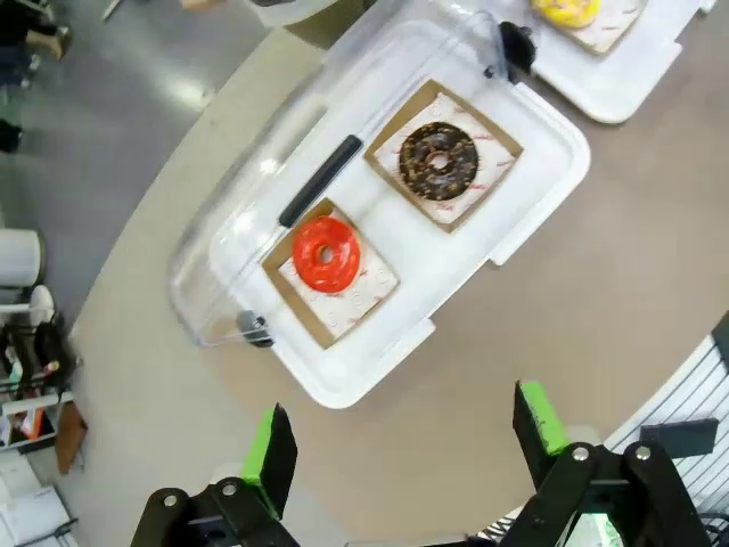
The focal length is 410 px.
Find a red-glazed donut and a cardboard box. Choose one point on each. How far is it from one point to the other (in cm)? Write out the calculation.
Red-glazed donut: at (325, 244), depth ~ 49.2 cm
Cardboard box: at (434, 90), depth ~ 46.4 cm
Offset across the image ~ 23.0 cm
Depth offset = 49.2 - 46.4 = 2.8 cm
Total distance = sqrt(offset across the image**2 + depth offset**2) = sqrt(23.0**2 + 2.8**2) = 23.2 cm
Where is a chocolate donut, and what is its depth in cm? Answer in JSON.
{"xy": [439, 156], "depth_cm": 44.9}
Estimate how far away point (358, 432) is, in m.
0.518
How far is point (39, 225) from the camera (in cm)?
227.9
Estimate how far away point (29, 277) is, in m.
2.221
